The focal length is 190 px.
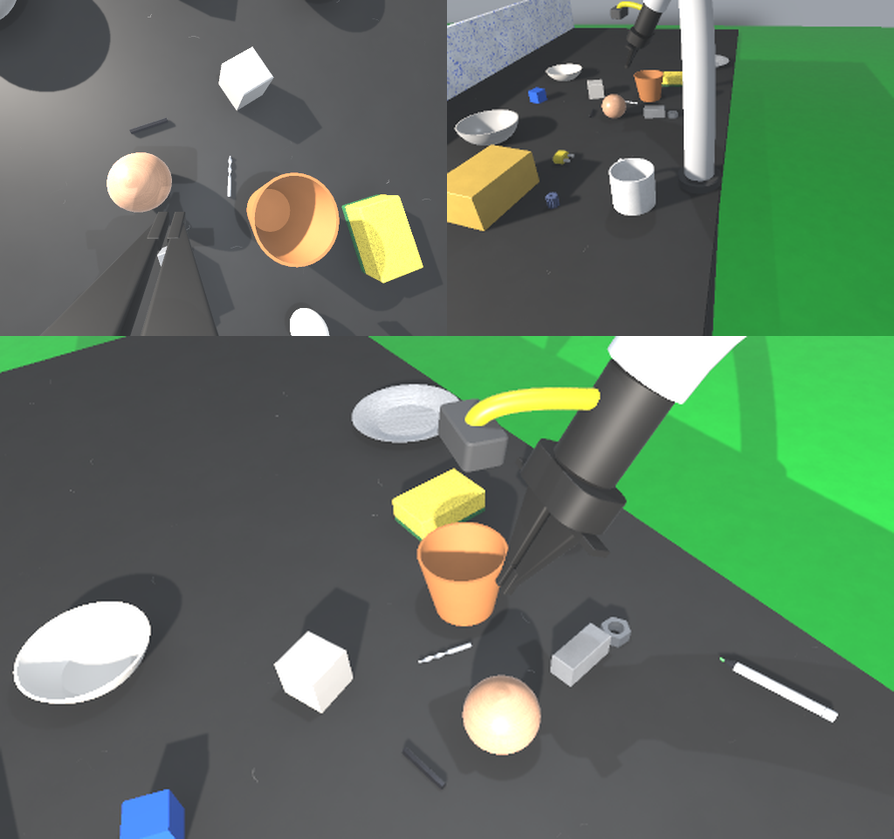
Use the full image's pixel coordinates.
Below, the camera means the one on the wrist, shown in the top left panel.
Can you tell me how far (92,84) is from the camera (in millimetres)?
251

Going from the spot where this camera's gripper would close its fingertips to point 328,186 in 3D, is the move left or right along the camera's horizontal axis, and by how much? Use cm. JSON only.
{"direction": "right", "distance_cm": 18.6}

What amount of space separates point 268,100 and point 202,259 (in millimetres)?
240

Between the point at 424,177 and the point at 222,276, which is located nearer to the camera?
the point at 222,276

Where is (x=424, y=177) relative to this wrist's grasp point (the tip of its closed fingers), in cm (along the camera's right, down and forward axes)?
(34.5, -1.7, 17.4)

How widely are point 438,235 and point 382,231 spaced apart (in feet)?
0.436

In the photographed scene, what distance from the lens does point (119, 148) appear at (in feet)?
0.809

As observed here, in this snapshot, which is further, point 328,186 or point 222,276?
point 328,186

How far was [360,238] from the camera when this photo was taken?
252 millimetres

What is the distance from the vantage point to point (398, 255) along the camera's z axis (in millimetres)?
239

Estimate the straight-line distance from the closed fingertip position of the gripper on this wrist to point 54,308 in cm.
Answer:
23.5

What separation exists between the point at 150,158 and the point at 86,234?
0.134m

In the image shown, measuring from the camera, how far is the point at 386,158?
0.289m

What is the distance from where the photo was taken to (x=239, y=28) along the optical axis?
28.5 centimetres

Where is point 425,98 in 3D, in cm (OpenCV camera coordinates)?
(33.3, -11.4, 30.9)

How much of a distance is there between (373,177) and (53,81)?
0.469 meters

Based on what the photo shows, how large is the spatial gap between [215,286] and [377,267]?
20.6cm

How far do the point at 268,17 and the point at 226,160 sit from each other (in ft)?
0.768

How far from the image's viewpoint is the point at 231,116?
10.56 inches

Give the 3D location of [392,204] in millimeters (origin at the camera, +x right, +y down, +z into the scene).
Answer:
(221, 49, 246)

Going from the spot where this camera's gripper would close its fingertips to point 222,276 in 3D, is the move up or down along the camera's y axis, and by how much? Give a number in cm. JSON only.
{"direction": "down", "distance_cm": 10.9}

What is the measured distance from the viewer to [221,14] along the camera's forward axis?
284mm

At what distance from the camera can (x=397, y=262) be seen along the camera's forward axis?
0.238 meters

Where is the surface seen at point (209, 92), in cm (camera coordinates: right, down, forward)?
(-2.1, -10.7, 26.8)
